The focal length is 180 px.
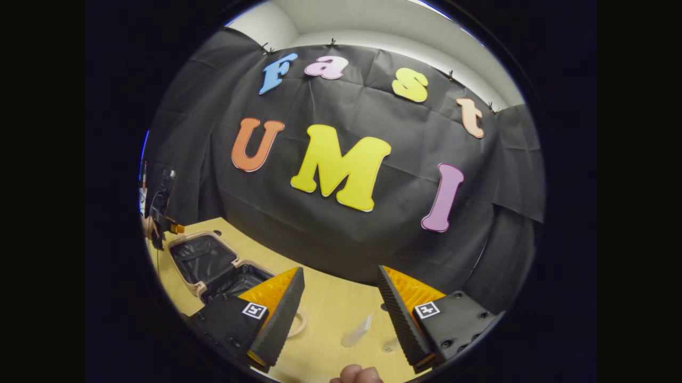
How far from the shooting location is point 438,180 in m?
0.600

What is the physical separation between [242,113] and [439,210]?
118.6 centimetres

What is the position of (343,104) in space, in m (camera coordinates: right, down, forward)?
(0.001, -0.460, 0.650)

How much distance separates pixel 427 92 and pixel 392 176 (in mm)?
568

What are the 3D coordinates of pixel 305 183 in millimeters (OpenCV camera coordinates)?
(-158, -52, 681)

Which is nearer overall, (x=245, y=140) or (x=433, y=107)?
(x=433, y=107)

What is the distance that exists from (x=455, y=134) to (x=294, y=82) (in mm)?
892

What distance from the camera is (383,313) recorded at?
1.589 feet

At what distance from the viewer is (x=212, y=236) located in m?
0.554

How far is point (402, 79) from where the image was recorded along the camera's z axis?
2.047 feet

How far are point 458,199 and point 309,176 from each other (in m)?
0.656

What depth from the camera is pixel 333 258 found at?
692mm

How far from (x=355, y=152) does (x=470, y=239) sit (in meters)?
0.752

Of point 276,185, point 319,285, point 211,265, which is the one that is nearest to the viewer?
point 211,265

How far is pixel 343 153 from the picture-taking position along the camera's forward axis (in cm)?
66.2

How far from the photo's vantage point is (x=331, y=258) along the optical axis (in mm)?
694

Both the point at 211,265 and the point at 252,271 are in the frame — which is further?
the point at 252,271

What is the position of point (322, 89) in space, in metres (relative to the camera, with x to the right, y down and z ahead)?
(-0.104, -0.590, 0.663)

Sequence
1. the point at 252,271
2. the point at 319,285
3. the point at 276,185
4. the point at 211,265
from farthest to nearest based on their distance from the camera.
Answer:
the point at 276,185
the point at 319,285
the point at 252,271
the point at 211,265

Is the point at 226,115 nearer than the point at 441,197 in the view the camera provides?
No

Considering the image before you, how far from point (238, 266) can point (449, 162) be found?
963 mm

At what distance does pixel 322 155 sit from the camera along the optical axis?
669 mm

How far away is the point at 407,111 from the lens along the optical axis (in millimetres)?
634
